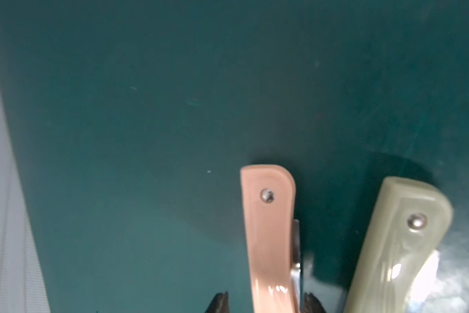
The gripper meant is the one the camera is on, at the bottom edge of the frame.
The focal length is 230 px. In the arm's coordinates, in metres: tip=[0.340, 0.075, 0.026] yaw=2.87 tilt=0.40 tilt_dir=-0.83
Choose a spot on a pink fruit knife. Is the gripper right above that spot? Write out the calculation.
Pink fruit knife: pixel (273, 283)
Where the gripper would land: (272, 301)
Offset right in the image ≈ 0.001 m
Offset up in the image ≈ 0.009 m
Image right, in the arm's axes = (cos(yaw), sin(yaw)) = (cos(2.87), sin(2.87)) = (-0.963, 0.268)
Image up, in the arm's axes = (-sin(yaw), cos(yaw)) = (-0.268, -0.963)
Move = offset right × image right + offset up × image up = 0.001 × (-0.963, 0.268) + 0.009 × (-0.268, -0.963) = (-0.003, -0.008) m
Target = tip + move = (0.340, 0.075) + (-0.003, -0.008) = (0.337, 0.067) m
Length of the move = √((-0.003)² + (-0.008)²) = 0.009 m
Lined up (within 0.02 m)? 0.009 < 0.02, so yes
